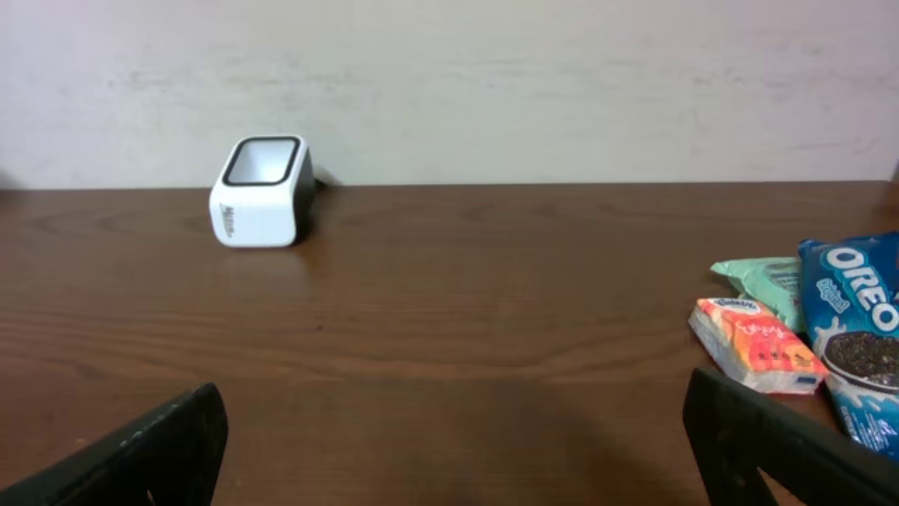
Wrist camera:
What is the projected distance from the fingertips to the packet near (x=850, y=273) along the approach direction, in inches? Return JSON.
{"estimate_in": 8.9}
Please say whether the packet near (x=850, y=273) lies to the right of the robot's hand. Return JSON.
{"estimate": true}
